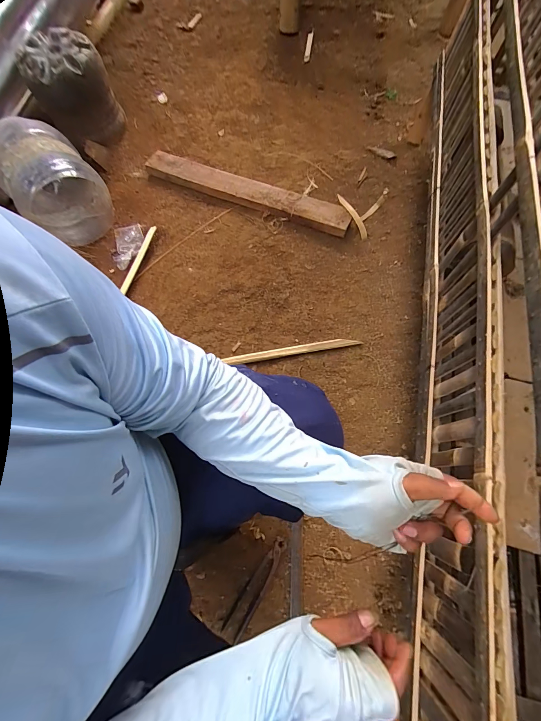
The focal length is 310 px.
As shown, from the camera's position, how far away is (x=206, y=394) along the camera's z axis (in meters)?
0.332

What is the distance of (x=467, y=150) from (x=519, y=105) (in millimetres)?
187

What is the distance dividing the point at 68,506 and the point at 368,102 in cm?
156.6

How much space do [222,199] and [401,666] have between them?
118.9 centimetres

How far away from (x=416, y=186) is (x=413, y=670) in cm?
124.3

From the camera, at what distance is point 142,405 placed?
9.97 inches

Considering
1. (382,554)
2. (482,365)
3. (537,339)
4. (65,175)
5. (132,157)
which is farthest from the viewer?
(132,157)

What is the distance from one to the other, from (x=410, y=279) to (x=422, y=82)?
99.5 cm

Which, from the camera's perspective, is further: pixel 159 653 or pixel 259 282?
pixel 259 282

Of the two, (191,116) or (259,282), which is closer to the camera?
(259,282)

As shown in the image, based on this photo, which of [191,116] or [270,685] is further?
[191,116]

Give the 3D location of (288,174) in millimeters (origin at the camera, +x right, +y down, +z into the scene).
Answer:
(64, -658, 1083)

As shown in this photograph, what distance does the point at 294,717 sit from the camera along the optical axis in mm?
286

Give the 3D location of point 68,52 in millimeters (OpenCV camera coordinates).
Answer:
(-730, -1115, 1108)

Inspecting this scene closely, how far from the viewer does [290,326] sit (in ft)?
2.892

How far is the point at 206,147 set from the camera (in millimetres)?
1217

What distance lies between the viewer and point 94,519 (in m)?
0.204

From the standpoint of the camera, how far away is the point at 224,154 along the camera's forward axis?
46.75 inches

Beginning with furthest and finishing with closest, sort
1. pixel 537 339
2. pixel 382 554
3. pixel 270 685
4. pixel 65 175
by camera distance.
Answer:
pixel 65 175 → pixel 382 554 → pixel 537 339 → pixel 270 685

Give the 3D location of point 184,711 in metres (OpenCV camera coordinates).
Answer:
(-0.079, 0.322, 0.281)

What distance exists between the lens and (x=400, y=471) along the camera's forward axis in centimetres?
30.2

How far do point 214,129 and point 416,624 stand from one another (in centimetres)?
158.9

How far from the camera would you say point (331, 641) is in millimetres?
303
